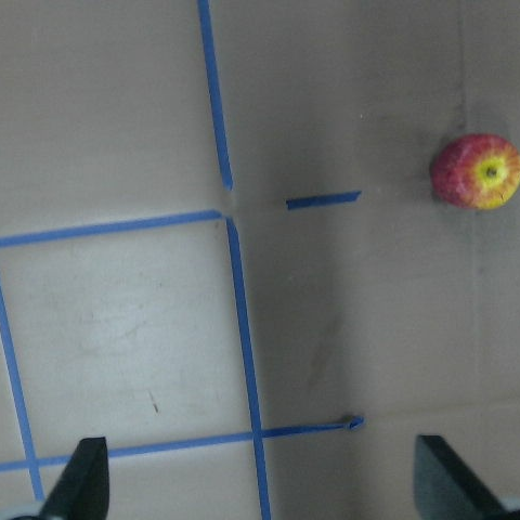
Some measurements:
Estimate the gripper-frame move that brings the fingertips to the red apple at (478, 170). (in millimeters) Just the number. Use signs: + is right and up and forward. [206, 107, 284]
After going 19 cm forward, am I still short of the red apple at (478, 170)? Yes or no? Yes
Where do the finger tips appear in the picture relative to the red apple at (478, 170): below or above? Below
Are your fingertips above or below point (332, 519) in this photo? Above
